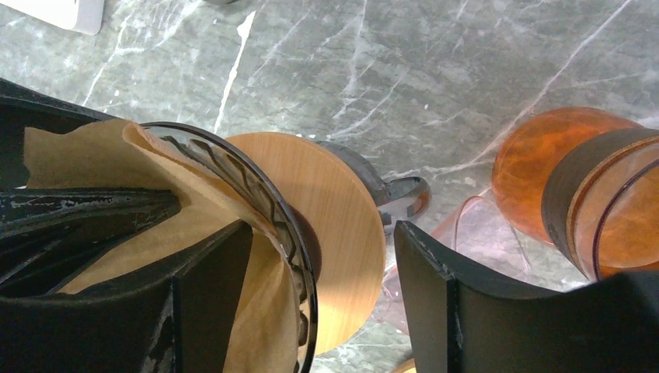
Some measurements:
> Looking at this photo, what's the depth of the dripper near (252, 189)? (in centimeters)
10.3
> Looking at this photo, what's the depth of the spot at (69, 150)? (in centimeters)
10.3
> Looking at this photo, what's the depth of the orange jar near (579, 186)? (in centimeters)
13.3
